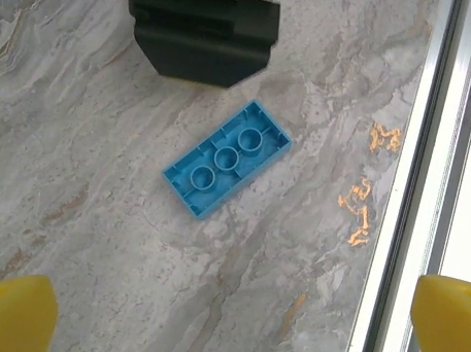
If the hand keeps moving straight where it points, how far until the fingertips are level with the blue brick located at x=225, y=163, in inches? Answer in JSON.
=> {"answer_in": 5.0}
